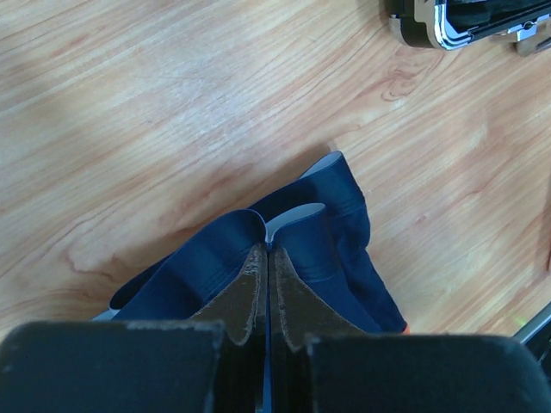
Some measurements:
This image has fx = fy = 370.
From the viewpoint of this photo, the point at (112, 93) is 13 centimeters away.
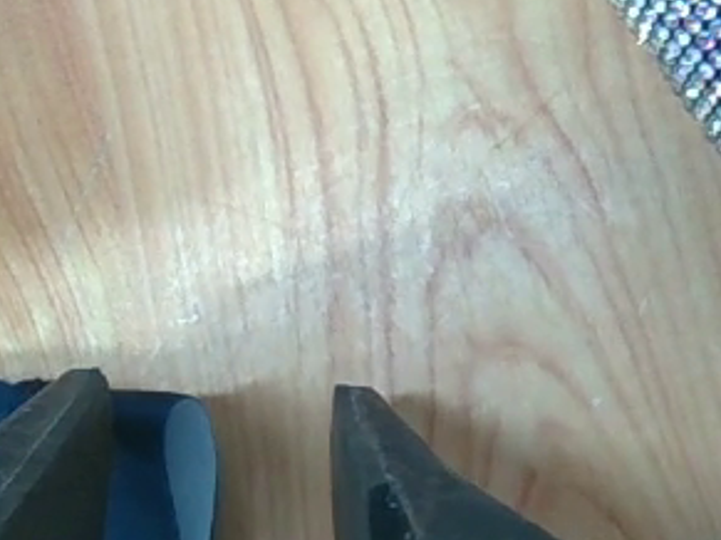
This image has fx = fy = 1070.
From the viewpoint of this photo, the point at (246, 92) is 17 centimeters away.
